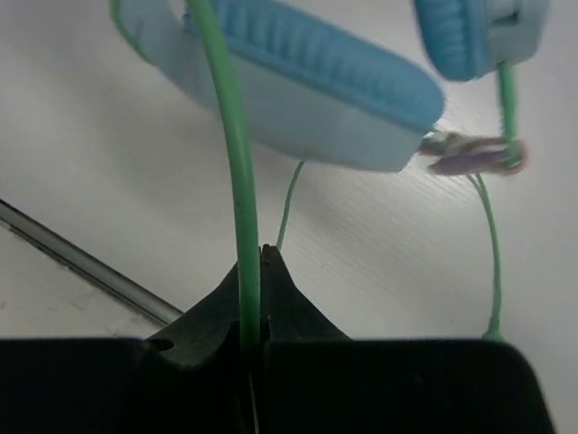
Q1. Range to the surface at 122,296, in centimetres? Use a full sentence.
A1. Measured from the camera, the surface at 122,296 is 38 centimeters away.

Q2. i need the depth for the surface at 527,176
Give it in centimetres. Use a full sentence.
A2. In this image, the depth of the surface at 527,176 is roughly 40 centimeters.

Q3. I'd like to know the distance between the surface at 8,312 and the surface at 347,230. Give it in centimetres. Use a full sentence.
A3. The Euclidean distance from the surface at 8,312 to the surface at 347,230 measures 29 centimeters.

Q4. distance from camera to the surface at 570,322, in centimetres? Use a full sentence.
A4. The z-distance from the camera to the surface at 570,322 is 41 centimeters.

